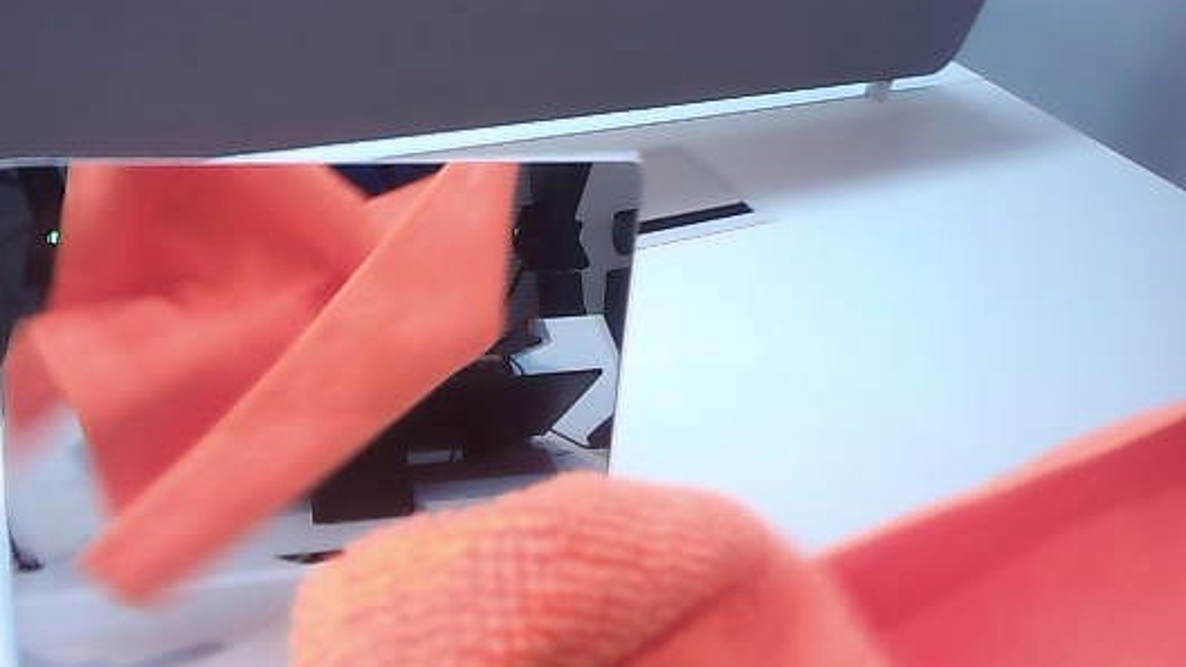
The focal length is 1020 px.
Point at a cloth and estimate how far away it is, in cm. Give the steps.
Location: (245, 320)
Edges: (5, 383), (441, 381)
Size in the image = sqrt((441 - 5)^2 + (383 - 381)^2) = 436 px
Actual size: about 12.6 cm
Depth = focal length * actual size / size in the image = 1020 * 12.6 / 436 = 29.5 cm
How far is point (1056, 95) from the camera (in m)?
1.21
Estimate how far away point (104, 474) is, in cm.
29.3
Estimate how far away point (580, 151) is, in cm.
80.9
